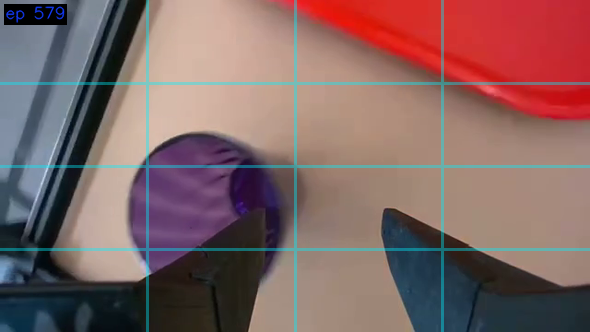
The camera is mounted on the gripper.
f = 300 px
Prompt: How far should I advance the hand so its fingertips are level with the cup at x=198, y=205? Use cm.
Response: 6.0 centimetres

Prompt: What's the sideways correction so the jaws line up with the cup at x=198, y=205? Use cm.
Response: Left by 6.8 centimetres

